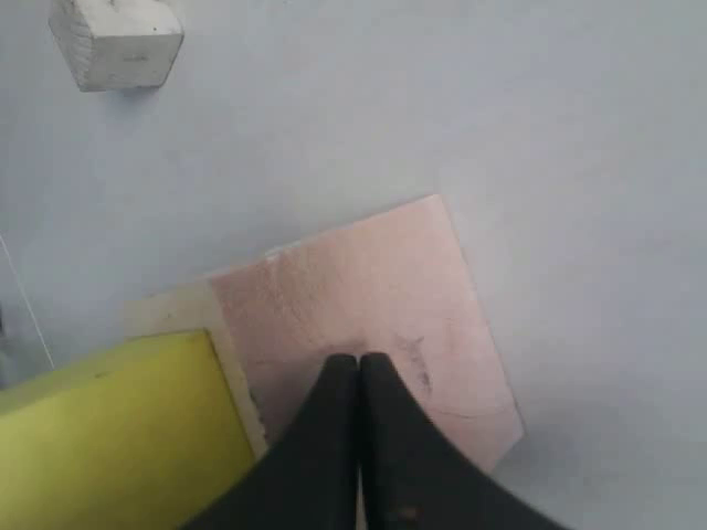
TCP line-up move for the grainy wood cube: left by 3.9 inches; up by 2.8 inches
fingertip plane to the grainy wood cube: 5.8 inches
